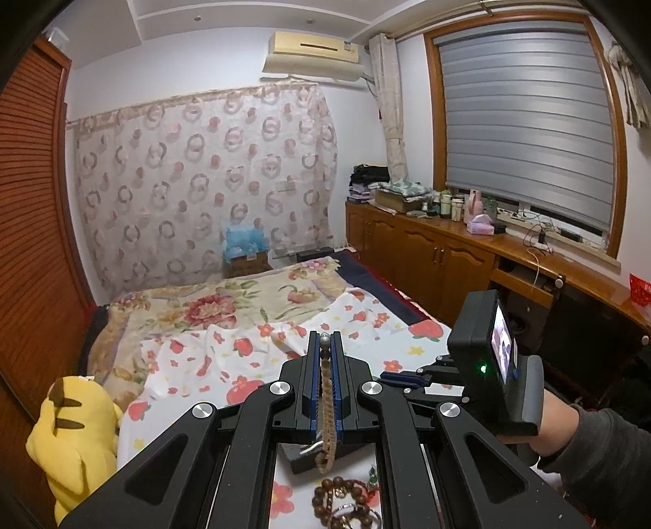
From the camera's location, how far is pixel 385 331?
0.898 m

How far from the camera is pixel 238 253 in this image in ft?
6.267

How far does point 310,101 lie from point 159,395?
7.445 feet

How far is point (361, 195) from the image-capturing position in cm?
216.9

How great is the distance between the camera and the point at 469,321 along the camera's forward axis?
158mm

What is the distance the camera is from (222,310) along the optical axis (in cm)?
111.0

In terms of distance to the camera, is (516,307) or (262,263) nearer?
(516,307)

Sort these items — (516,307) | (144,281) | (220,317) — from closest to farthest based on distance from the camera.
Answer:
(220,317)
(516,307)
(144,281)

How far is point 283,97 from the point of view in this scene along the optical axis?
1689 mm

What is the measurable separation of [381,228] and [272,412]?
1.988 metres

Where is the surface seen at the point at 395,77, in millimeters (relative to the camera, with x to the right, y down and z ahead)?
(622, -1764, 1628)

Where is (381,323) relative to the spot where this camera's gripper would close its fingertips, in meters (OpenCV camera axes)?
(0.224, 0.149, 0.840)

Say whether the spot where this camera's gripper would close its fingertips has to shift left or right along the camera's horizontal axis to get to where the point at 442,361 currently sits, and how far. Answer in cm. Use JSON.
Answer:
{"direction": "right", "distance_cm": 13.0}

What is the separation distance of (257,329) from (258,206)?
1380 mm

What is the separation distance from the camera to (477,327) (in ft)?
0.481

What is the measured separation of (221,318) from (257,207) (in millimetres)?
1229

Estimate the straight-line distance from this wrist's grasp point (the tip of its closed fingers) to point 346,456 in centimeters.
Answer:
25.1

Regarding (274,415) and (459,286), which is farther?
(459,286)

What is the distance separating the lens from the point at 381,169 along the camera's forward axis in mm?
2084

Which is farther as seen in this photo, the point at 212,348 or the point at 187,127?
the point at 187,127

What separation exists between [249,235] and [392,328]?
149.8 centimetres

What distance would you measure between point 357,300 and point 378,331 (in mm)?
223

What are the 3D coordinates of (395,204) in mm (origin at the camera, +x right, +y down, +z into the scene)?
(522, -536, 1757)

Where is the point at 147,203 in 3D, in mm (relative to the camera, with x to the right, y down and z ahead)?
(-1396, -576, 1542)

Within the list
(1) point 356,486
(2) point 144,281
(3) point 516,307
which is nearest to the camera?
(1) point 356,486

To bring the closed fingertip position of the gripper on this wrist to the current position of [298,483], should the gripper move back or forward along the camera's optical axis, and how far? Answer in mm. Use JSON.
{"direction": "forward", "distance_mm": 105}

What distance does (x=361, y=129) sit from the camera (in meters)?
2.083
